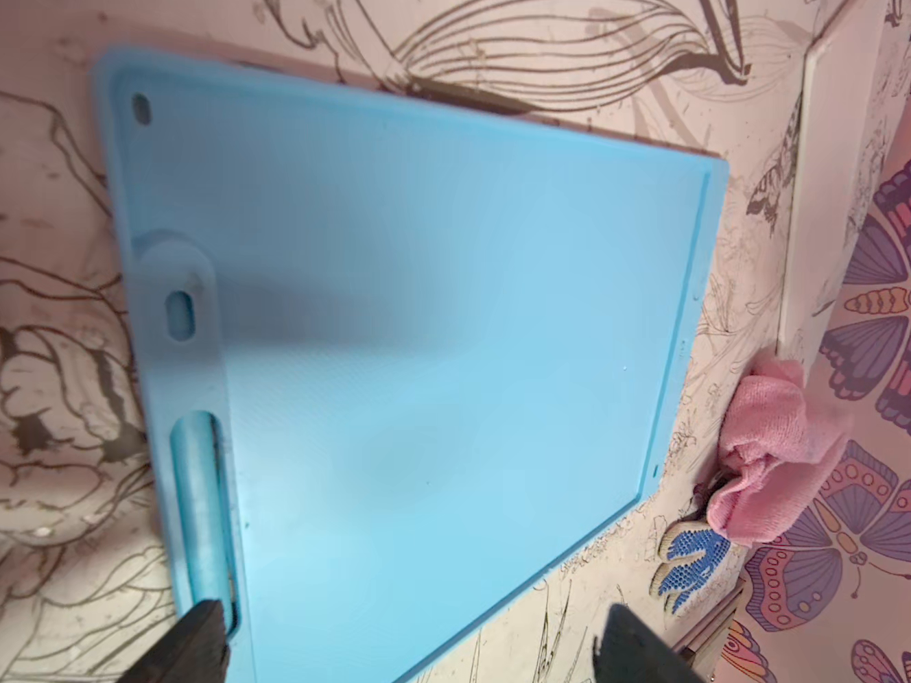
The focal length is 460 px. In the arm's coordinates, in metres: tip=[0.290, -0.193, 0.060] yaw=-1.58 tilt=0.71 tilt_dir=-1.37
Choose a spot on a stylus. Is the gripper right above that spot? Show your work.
Stylus: pixel (202, 507)
Going straight down, the gripper lands at: (302, 511)
Error right in the image: about -0.025 m
Error up in the image: about 0.012 m
Image right, in the arm's axes = (cos(yaw), sin(yaw)) = (cos(-1.58), sin(-1.58)) = (-0.009, -1.000)
Image up, in the arm's axes = (-sin(yaw), cos(yaw)) = (1.000, -0.009)
Move = error right * image right + error up * image up = -0.025 * (-0.009, -1.000) + 0.012 * (1.000, -0.009) = (0.012, 0.025) m
Target = tip + move = (0.290, -0.193) + (0.012, 0.025) = (0.302, -0.168) m
Length of the move = sqrt(0.012^2 + 0.025^2) = 0.028 m
Lined up (within 0.02 m)? 0.028 >= 0.02, so no
